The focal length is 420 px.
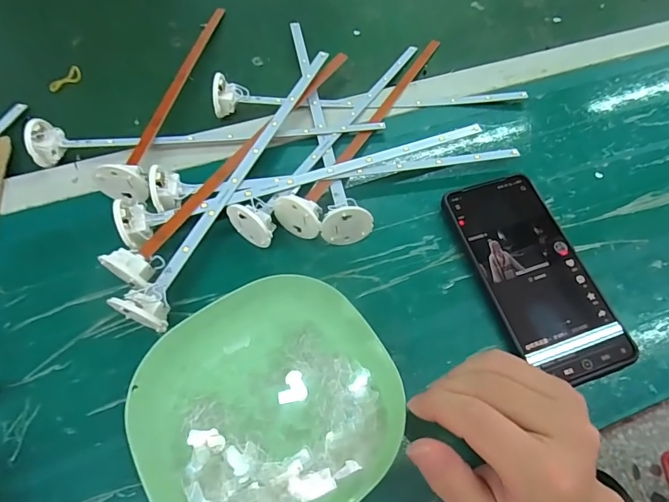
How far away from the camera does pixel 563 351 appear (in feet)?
0.861

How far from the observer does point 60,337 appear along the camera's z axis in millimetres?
310

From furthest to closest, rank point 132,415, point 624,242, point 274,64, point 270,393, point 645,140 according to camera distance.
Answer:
1. point 274,64
2. point 645,140
3. point 624,242
4. point 270,393
5. point 132,415

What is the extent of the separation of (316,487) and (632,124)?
412 millimetres

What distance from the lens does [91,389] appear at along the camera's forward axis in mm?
285

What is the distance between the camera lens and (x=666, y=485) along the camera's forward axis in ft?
2.751

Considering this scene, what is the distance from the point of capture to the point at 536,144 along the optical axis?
361mm

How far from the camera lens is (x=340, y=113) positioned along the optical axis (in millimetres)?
392

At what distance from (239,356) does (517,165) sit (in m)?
0.273

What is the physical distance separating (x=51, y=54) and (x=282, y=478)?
19.65 inches

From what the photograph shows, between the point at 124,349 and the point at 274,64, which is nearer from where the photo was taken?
the point at 124,349

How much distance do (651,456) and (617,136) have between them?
2.915ft

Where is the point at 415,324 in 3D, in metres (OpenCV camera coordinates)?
(0.058, 0.051, 0.289)

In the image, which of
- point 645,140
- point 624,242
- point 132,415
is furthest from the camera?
point 645,140

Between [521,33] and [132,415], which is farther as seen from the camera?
[521,33]

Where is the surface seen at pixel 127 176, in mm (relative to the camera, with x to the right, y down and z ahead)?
(-154, -56, 333)

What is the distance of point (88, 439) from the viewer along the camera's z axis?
0.886 ft

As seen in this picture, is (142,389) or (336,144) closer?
(142,389)

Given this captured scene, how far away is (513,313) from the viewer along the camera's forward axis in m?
0.276

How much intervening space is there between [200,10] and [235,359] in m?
0.459

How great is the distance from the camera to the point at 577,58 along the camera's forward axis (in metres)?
0.424

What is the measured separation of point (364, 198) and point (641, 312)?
226mm

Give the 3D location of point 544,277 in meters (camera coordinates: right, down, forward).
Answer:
(0.152, 0.019, 0.288)
